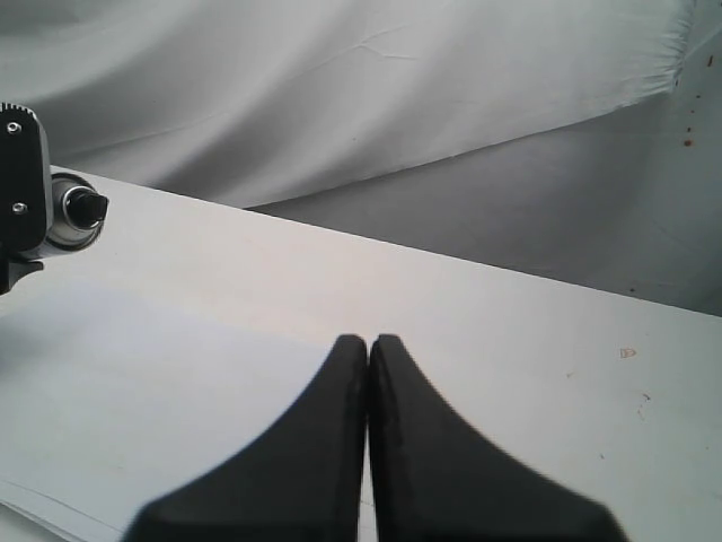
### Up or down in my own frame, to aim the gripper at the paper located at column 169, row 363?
down

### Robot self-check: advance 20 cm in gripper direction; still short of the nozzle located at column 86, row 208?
yes

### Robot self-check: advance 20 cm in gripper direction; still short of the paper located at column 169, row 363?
yes

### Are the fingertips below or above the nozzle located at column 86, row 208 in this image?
below

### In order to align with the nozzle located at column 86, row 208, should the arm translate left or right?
left

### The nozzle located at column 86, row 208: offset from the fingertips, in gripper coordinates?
18.9 cm left, then 3.8 cm down, then 27.6 cm forward

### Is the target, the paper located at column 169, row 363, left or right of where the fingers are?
left

